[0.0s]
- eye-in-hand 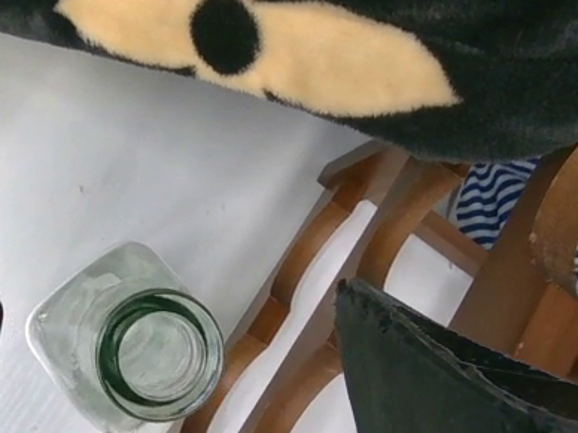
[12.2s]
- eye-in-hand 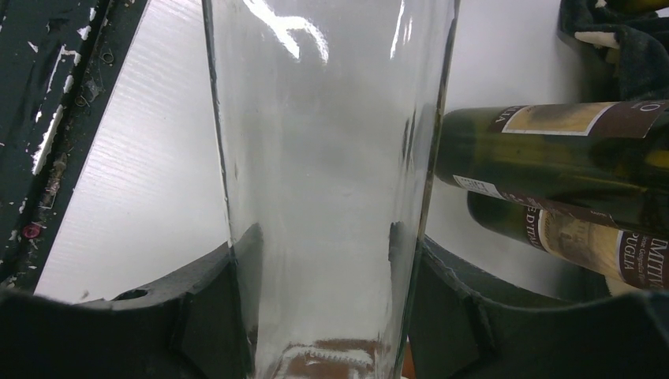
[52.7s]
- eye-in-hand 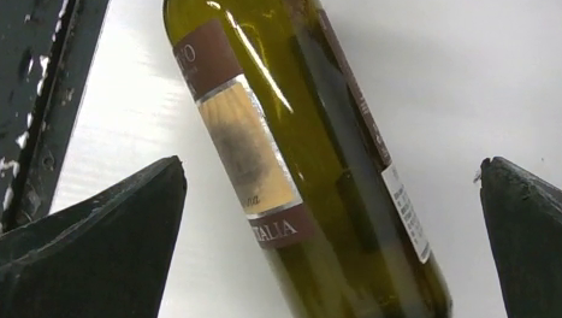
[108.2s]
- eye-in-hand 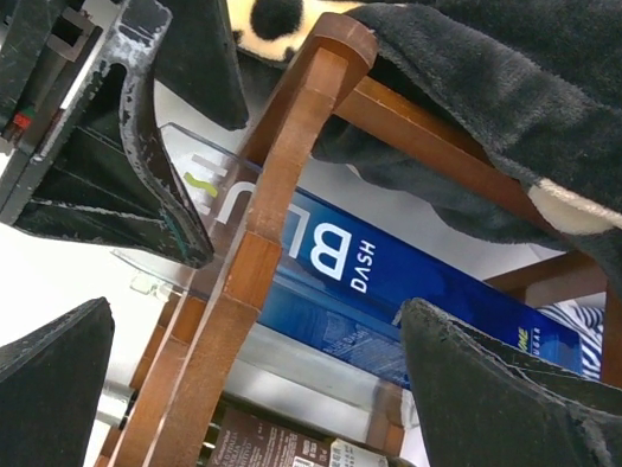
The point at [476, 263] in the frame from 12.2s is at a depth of 38 cm.
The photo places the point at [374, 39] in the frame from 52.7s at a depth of 37 cm.
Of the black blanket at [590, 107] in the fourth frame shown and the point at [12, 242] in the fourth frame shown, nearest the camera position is the black blanket at [590, 107] in the fourth frame shown.
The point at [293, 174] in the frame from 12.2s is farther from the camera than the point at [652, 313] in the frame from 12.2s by 5 cm.
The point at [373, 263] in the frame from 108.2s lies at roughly 27 cm from the camera.
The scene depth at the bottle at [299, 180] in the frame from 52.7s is 21 cm.
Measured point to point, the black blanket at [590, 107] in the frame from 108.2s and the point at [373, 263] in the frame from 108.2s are 12 cm apart.
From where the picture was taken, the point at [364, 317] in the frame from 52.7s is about 21 cm away.
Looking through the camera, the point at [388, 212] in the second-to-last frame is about 21 cm away.
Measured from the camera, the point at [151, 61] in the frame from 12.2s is 23 cm away.
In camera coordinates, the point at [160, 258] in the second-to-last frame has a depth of 14 cm.
